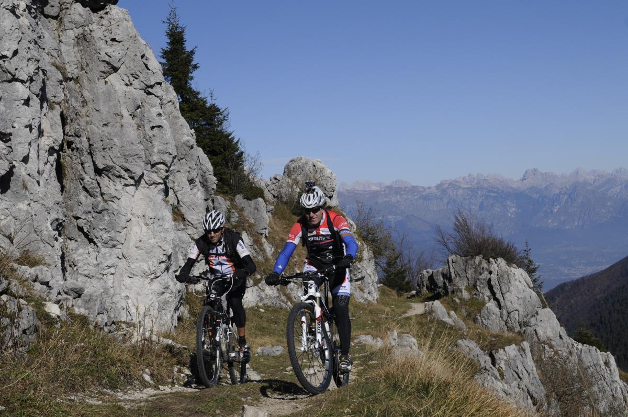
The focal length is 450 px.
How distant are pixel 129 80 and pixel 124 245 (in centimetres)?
465

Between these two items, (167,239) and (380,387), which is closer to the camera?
(380,387)

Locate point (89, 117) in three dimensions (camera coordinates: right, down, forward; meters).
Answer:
(-5.93, -2.39, 11.95)

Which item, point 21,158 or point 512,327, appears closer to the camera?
point 21,158

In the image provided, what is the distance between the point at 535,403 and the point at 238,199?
58.3 ft

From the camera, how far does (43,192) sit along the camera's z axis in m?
9.75

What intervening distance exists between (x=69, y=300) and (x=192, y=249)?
97.2 inches

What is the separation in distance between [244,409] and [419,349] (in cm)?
552

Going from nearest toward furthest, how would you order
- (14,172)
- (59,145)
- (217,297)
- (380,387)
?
1. (380,387)
2. (217,297)
3. (14,172)
4. (59,145)

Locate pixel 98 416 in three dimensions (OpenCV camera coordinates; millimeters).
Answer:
(-2289, 2209, 4797)

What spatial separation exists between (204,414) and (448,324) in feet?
61.3

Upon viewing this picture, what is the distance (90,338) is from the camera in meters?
7.16

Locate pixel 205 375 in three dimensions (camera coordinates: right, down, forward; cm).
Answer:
(-165, 254, 689)

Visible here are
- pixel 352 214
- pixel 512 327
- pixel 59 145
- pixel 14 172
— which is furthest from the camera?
pixel 352 214

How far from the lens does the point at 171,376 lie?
25.5 feet

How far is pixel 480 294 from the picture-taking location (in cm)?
3309

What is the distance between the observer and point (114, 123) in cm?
1215

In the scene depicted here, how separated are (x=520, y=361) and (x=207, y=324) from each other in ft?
48.7

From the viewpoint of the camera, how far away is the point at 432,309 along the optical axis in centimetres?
2564

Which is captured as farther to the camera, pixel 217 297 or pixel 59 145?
pixel 59 145

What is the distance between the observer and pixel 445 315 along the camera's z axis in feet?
84.6

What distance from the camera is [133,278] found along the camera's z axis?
1201cm

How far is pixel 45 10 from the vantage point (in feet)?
38.8
